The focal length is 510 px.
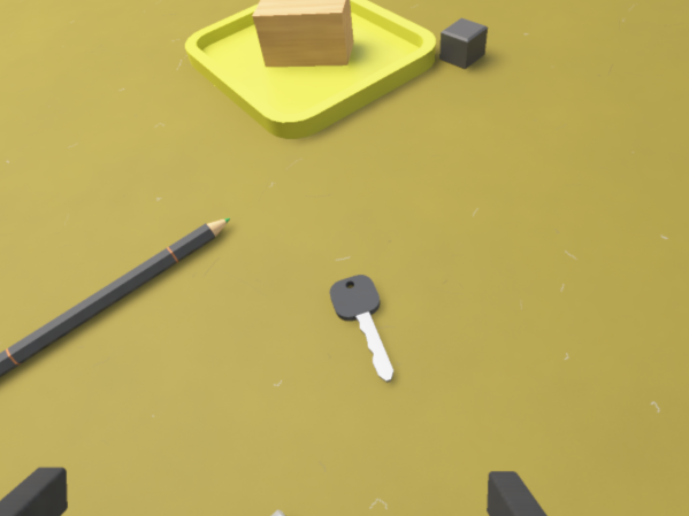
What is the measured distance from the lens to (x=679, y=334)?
0.199 m

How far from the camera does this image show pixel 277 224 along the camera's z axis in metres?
0.258

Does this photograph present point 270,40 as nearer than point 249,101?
No

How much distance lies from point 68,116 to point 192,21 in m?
0.132

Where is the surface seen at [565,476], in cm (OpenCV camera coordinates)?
(7.4, 7.3, 17.2)

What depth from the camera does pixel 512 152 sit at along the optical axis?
0.893ft

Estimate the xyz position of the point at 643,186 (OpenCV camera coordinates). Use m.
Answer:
(0.144, -0.034, 0.247)

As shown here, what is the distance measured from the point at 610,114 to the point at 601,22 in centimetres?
9.9

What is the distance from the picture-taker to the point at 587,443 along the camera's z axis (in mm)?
178

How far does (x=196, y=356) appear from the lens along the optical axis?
216 millimetres

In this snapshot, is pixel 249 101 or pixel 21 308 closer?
pixel 21 308

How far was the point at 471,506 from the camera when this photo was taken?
6.67 inches

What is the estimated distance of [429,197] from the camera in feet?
0.848

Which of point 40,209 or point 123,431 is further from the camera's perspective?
point 40,209

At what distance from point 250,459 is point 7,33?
43.8 centimetres

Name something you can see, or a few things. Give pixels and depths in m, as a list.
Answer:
- tray [311, 83]: 0.328 m
- block [305, 28]: 0.319 m
- key [361, 310]: 0.217 m
- cube [462, 43]: 0.310 m
- pencil [91, 307]: 0.229 m

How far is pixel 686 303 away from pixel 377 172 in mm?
151

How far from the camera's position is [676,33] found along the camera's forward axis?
0.322m
